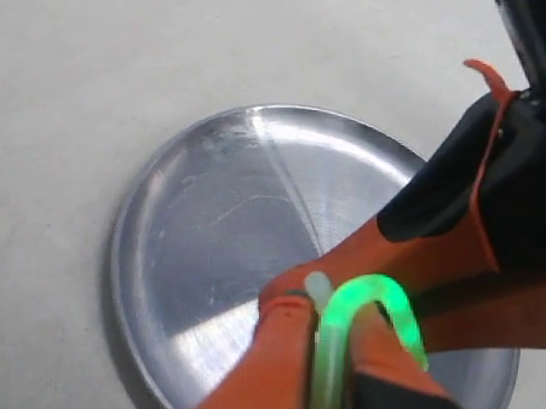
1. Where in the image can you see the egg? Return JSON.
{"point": null}
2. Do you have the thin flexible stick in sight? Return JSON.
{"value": true}
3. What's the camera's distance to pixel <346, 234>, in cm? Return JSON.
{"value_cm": 42.3}
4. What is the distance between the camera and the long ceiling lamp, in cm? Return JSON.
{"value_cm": null}
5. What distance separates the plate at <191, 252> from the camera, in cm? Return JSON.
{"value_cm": 37.5}
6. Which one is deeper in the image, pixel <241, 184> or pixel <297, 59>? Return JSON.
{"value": "pixel <297, 59>"}
